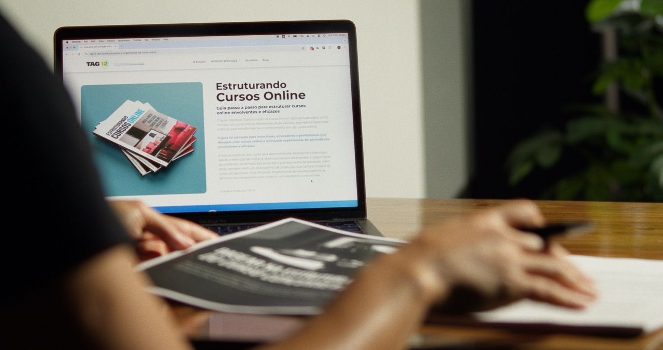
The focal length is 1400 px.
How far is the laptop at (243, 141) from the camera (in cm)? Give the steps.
Opposite edges: (53, 66), (358, 66)
Physical span ~ 29.2 cm
Span in the image = 358 - 53 = 305 px
Distance = focal length * physical span / span in the image = 1400 * 29.2 / 305 = 134.0 cm
